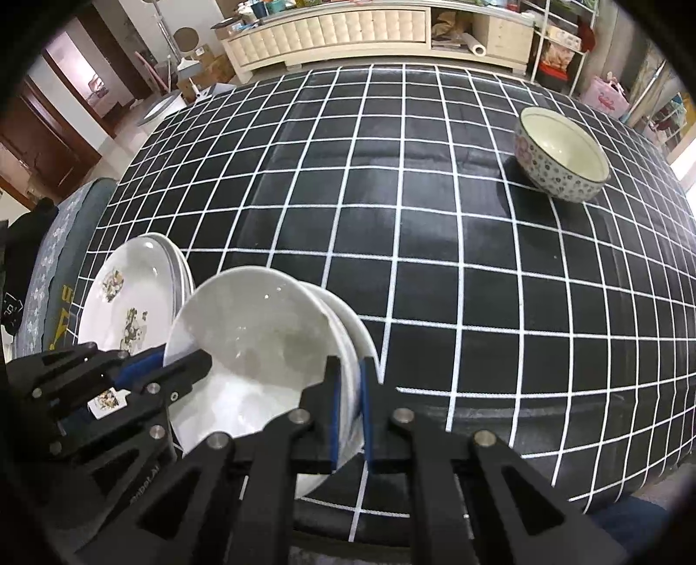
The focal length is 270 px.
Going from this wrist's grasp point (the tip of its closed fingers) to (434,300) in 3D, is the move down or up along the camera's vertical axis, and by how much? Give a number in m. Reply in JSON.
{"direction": "up", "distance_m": 0.032}

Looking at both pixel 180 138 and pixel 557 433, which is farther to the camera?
pixel 180 138

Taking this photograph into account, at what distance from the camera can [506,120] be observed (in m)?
0.233

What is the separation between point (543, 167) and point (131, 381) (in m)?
0.320

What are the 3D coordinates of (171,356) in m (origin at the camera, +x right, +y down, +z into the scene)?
(-0.098, 0.034, 0.121)

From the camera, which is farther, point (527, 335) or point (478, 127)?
point (478, 127)

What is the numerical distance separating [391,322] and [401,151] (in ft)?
0.552

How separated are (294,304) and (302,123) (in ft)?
0.839

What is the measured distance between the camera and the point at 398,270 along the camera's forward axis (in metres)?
0.194

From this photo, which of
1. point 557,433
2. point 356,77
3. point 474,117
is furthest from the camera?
point 356,77

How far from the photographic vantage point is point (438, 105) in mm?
252

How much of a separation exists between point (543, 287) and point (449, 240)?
0.290 feet

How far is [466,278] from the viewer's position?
18.4 centimetres

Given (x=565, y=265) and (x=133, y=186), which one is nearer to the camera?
(x=565, y=265)

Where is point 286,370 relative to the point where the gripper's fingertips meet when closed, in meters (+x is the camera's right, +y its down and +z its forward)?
(-0.037, 0.007, 0.017)

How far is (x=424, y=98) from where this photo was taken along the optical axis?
0.854ft

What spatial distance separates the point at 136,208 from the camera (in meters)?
0.287

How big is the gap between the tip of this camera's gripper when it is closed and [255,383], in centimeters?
6.2

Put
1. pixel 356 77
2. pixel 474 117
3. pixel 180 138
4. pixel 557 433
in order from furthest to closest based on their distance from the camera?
pixel 180 138 > pixel 356 77 > pixel 474 117 > pixel 557 433

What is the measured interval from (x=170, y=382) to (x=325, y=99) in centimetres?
35.8

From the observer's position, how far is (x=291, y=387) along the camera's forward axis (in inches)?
5.69

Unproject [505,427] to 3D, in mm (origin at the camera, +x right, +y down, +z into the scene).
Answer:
(109, 92, 146)

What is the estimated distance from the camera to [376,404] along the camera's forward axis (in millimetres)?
85

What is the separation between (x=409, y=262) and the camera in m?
0.195

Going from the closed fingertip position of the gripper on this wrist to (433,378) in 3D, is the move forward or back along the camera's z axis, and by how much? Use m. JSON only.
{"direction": "forward", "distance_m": 0.037}

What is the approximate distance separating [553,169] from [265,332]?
246 millimetres

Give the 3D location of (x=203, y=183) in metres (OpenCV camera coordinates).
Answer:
(-0.176, -0.135, 0.267)
